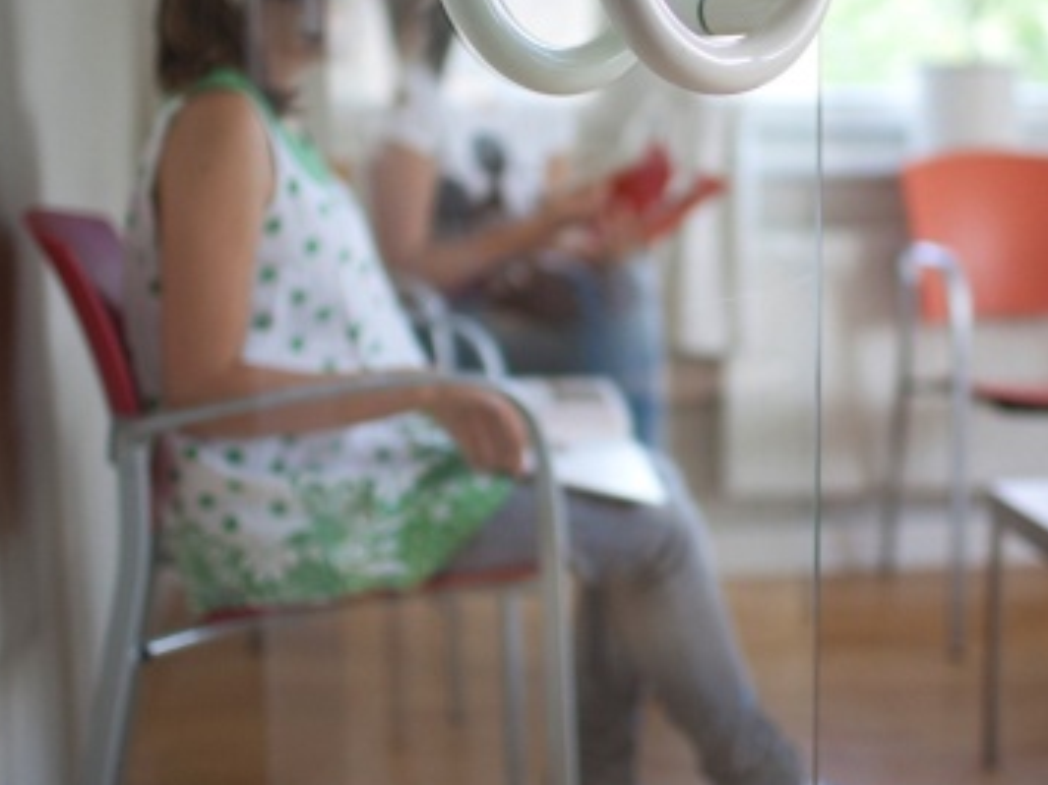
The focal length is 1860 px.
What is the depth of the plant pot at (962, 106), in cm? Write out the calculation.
Opposite edges: (922, 105), (1015, 105)
True size ≈ 15.8 cm
Size in pixels = 1015 - 922 = 93 px
Depth = focal length × true size / size in pixels = 1860 × 15.8 / 93 = 316.0 cm
